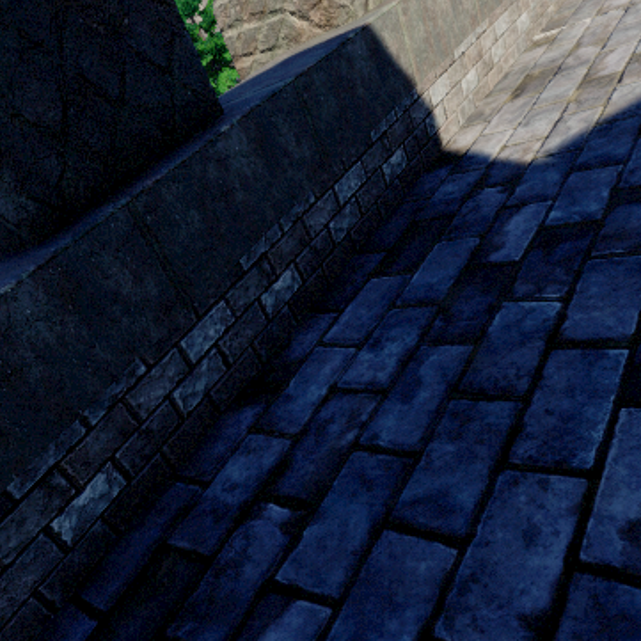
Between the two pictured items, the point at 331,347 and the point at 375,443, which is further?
the point at 331,347

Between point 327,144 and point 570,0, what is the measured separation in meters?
5.18

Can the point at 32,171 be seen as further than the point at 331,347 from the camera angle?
No

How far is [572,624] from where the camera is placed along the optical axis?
1.35 m

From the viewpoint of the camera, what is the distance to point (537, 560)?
1.52 metres

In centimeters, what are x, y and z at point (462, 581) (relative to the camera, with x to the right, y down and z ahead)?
(40, 74, 154)

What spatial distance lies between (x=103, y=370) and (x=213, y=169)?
43.2 inches

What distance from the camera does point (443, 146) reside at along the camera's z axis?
4.72 m

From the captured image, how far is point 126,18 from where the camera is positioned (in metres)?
2.74

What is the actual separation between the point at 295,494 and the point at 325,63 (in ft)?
8.26

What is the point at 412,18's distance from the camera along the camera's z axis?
4319mm

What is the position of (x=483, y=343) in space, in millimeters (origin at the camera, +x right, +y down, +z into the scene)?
(671, 115, 2429)

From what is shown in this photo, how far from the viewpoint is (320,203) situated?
343cm

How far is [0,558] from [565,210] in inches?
119

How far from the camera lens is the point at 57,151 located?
2418 millimetres

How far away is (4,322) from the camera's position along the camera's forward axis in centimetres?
192

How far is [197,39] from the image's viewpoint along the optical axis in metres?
36.8

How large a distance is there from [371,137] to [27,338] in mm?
2638

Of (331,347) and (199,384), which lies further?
(331,347)

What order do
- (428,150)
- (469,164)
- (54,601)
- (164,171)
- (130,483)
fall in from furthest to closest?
1. (428,150)
2. (469,164)
3. (164,171)
4. (130,483)
5. (54,601)

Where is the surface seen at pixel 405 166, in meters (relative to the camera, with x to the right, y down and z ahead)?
(0.58, -1.04, 4.24)

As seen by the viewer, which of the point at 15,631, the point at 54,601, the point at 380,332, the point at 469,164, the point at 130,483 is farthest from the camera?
the point at 469,164

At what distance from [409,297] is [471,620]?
1.79m
